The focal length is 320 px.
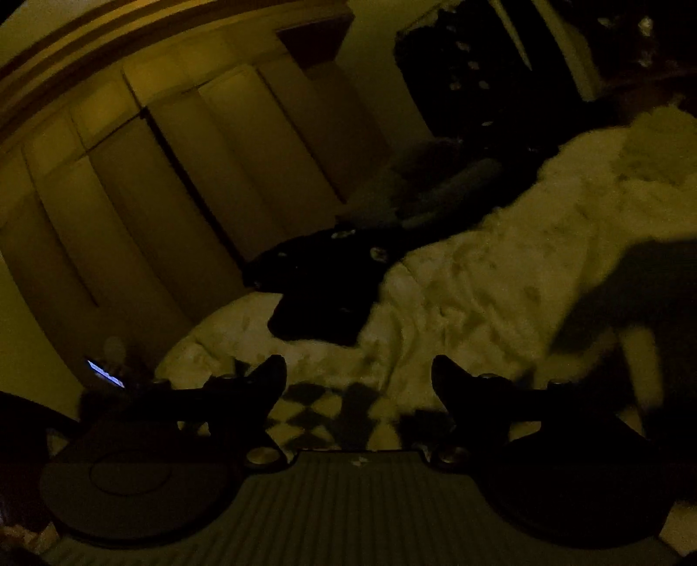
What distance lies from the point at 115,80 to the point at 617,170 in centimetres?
234.0

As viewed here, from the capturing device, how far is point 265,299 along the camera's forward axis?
738mm

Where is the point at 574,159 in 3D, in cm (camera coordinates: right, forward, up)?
(54.0, 64.9, 32.2)

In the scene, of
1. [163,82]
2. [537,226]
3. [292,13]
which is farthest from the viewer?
[292,13]

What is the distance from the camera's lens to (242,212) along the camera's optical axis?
5.577ft

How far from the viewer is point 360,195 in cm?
87.6

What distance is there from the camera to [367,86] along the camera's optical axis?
8.568 ft

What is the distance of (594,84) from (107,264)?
105.20 inches

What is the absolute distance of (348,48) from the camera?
245.2cm

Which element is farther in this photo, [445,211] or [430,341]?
[445,211]

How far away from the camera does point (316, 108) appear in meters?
1.954

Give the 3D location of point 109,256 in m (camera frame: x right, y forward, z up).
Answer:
(-1.295, 1.314, 0.158)

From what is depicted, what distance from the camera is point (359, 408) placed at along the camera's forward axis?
17.38 inches

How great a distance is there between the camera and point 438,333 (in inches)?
20.15

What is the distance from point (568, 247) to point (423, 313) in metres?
0.279

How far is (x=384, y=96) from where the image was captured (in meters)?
2.542

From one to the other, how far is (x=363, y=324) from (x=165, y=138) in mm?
1657

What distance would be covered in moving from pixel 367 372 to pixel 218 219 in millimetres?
1443

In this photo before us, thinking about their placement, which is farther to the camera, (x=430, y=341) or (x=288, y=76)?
(x=288, y=76)

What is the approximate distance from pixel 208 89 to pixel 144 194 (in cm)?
74.7

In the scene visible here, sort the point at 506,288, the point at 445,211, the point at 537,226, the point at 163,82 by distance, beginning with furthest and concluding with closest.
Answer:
the point at 163,82, the point at 445,211, the point at 537,226, the point at 506,288

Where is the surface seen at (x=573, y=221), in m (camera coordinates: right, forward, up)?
(0.409, 0.523, 0.125)

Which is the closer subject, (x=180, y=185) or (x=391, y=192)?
(x=391, y=192)
